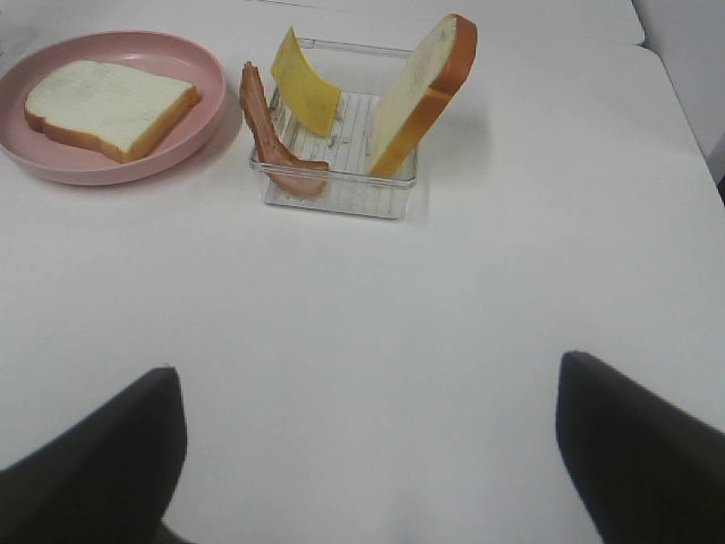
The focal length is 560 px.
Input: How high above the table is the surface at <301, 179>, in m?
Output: approximately 0.032 m
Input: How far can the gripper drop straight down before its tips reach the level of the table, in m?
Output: approximately 0.237 m
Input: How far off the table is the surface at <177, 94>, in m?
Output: approximately 0.025 m
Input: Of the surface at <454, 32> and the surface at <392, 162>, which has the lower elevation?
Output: the surface at <392, 162>
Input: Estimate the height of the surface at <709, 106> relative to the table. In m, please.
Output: approximately 0.030 m
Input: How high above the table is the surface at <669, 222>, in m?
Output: approximately 0.000 m
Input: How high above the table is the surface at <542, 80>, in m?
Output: approximately 0.000 m
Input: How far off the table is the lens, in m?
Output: approximately 0.350 m
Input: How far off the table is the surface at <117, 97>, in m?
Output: approximately 0.027 m
